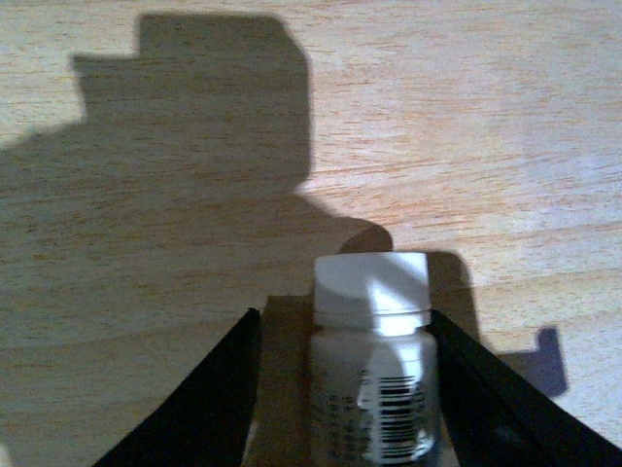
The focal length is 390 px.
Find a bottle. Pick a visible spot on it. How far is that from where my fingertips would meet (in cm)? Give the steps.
Where the fingertips would meet: pixel (341, 325), depth ~ 10.0 cm
Bottle: pixel (374, 379), depth ~ 7.8 cm
Forward = object depth - fingertip depth = 7.8 - 10.0 = -2.2 cm
Right of the fingertips ~ 0.5 cm
Down from the fingertips ~ 0.6 cm
Total distance = sqrt(forward**2 + right**2 + down**2) = sqrt((-2.2)**2 + 0.5**2 + 0.6**2) = 2.3 cm
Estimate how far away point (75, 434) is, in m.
0.099
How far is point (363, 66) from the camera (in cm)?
11.5
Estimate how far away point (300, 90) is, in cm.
11.3
